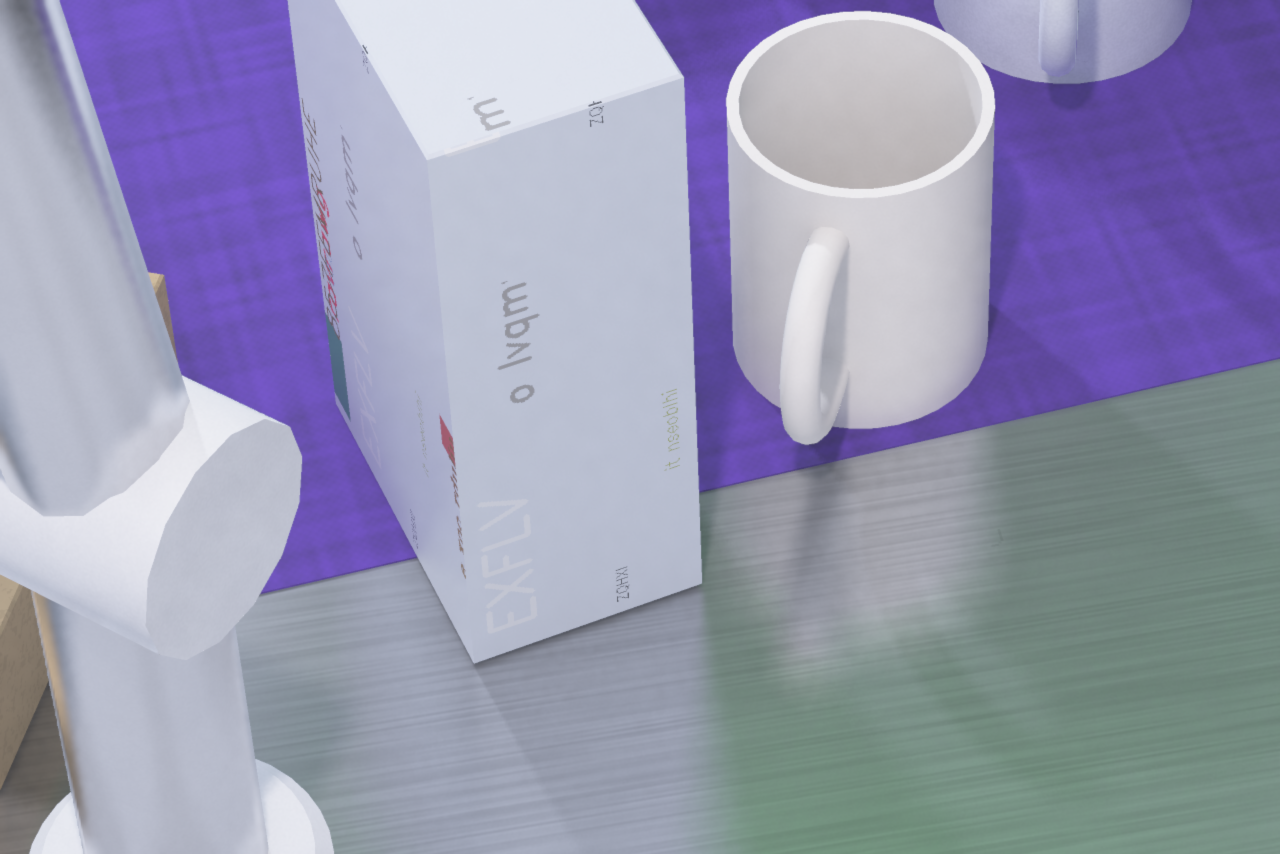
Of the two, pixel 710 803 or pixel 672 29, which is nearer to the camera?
pixel 710 803

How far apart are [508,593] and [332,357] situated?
9.4cm

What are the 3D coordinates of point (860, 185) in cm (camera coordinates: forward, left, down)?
(123.1, -5.7, -6.3)

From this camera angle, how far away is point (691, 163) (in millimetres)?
1273

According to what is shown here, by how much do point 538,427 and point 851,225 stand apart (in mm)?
101

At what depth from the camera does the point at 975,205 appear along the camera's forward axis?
1.169 m

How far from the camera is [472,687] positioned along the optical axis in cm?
115.5

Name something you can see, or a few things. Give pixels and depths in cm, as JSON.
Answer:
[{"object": "box", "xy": [510, 296], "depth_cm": 107.1}]

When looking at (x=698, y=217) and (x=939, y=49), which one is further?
(x=698, y=217)

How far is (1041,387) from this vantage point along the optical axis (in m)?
1.214

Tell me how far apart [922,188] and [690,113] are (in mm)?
152

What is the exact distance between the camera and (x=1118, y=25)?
1.276 meters

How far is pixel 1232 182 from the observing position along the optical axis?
1.262 m

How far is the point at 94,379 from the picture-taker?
36.30 inches

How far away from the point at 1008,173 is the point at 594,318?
0.214 meters

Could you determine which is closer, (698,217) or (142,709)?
(142,709)

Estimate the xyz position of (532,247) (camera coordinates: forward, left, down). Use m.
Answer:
(1.063, 0.024, -0.040)

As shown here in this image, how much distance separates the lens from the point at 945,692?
1.149 m
